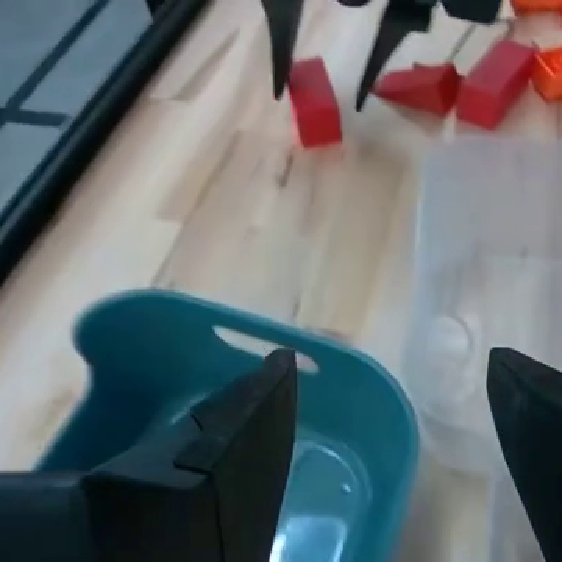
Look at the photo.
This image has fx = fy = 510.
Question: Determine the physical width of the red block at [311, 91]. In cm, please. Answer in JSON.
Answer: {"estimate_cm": 3.0}

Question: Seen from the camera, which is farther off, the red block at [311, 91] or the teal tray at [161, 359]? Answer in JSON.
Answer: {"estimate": "red block"}

